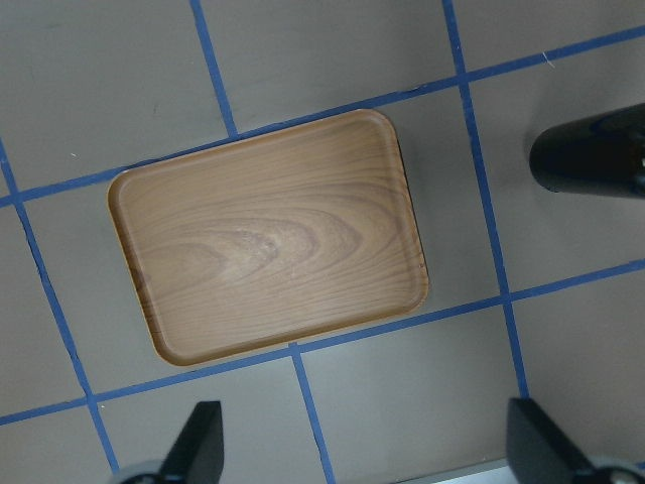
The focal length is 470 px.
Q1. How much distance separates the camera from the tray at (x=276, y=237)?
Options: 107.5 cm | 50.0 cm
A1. 50.0 cm

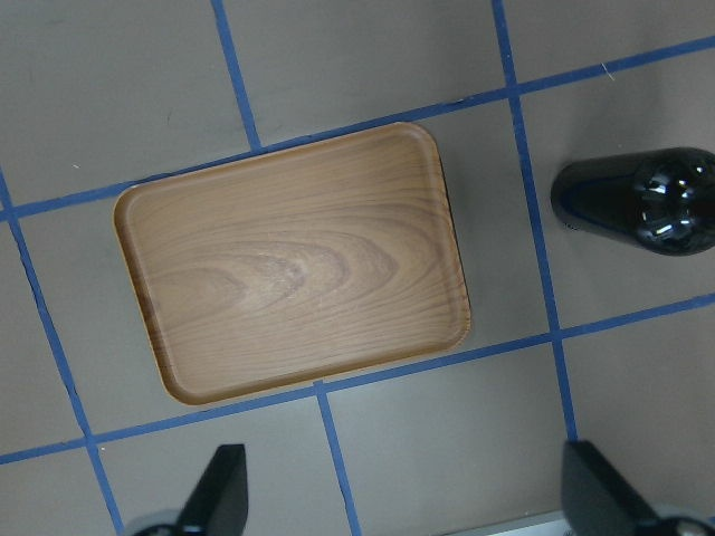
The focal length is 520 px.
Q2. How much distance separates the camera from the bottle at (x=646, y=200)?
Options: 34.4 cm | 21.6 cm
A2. 34.4 cm

